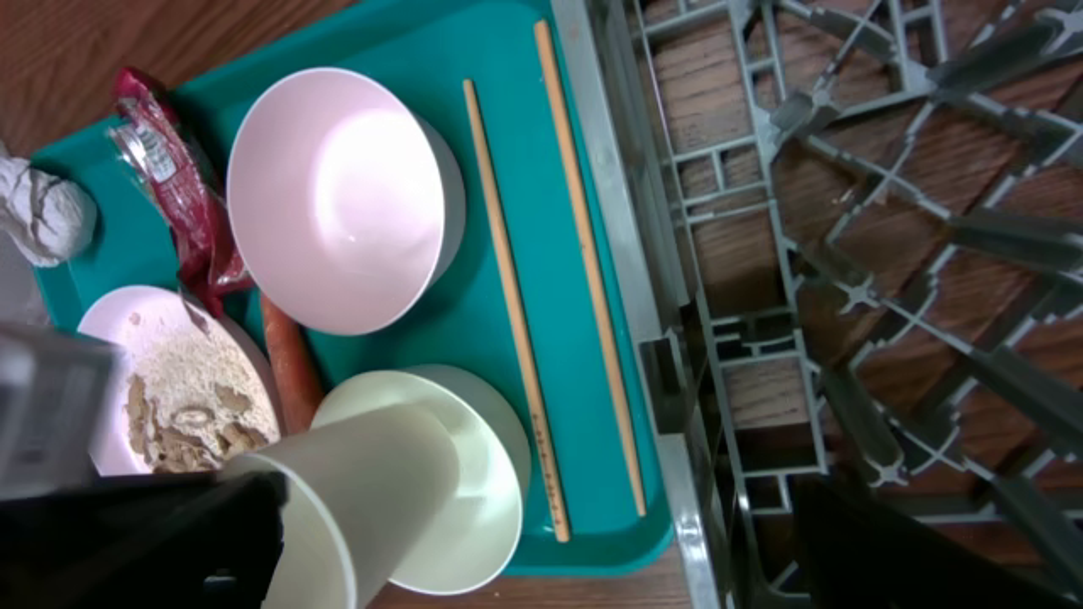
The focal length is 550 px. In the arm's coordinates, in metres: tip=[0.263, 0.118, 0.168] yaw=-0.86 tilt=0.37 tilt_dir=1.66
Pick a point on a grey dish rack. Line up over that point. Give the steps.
Grey dish rack: pixel (618, 112)
Going straight down, the gripper lands at: (650, 301)
Error right in the picture ≈ -0.003 m
Error up in the picture ≈ 0.074 m
Picture right, in the arm's axes = (cos(yaw), sin(yaw)) = (cos(-0.86), sin(-0.86)) = (0.652, -0.758)
Picture up, in the arm's axes = (-sin(yaw), cos(yaw)) = (0.758, 0.652)
Move = error right * picture right + error up * picture up = -0.003 * (0.652, -0.758) + 0.074 * (0.758, 0.652) = (0.054, 0.051) m
Target = tip + move = (0.263, 0.118) + (0.054, 0.051) = (0.317, 0.169) m
Length of the move = sqrt(0.054^2 + 0.051^2) = 0.074 m
Lined up already (within 0.02 m)? 0.074 >= 0.02, so no
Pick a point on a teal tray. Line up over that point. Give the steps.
Teal tray: pixel (418, 43)
Going straight down, the gripper lands at: (650, 301)
Error right in the picture ≈ -0.117 m
Error up in the picture ≈ 0.120 m
Picture right, in the arm's axes = (cos(yaw), sin(yaw)) = (cos(-0.86), sin(-0.86)) = (0.652, -0.758)
Picture up, in the arm's axes = (-sin(yaw), cos(yaw)) = (0.758, 0.652)
Move = error right * picture right + error up * picture up = -0.117 * (0.652, -0.758) + 0.120 * (0.758, 0.652) = (0.015, 0.167) m
Target = tip + move = (0.263, 0.118) + (0.015, 0.167) = (0.278, 0.285) m
Length of the move = sqrt(0.015^2 + 0.167^2) = 0.168 m
Lined up already (within 0.02 m)? 0.168 >= 0.02, so no
